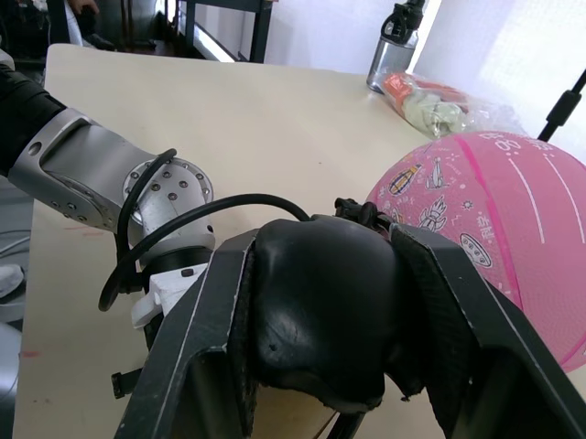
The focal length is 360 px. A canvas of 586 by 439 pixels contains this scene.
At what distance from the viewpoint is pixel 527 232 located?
0.610 feet

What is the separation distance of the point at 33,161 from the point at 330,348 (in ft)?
0.712

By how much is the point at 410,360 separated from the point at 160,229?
0.158 metres

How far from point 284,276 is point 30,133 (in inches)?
8.36

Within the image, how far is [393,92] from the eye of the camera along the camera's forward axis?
2.375 feet

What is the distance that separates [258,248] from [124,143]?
0.196m

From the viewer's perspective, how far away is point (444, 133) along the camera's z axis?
65.3cm

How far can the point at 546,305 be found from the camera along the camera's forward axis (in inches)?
7.23

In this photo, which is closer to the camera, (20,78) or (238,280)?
(238,280)

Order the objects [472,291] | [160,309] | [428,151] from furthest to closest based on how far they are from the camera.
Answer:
[428,151] → [160,309] → [472,291]

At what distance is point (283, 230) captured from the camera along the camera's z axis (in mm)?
82

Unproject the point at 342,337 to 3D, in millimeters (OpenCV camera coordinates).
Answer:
(9, 22, 65)

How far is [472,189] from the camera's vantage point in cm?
20.1

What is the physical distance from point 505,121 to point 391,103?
0.723 ft

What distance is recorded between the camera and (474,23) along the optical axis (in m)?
0.831

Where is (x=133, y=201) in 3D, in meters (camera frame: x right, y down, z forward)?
(-0.096, -0.009, 0.213)

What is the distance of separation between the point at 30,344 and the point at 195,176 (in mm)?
146

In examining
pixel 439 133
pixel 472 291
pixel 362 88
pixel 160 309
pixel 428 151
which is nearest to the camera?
pixel 472 291

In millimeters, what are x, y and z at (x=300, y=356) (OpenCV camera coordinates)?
(1, 25, 63)

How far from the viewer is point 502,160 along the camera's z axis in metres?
0.207

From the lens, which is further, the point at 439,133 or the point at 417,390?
the point at 439,133

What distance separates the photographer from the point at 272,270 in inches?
2.85

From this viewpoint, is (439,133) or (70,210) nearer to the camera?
(70,210)
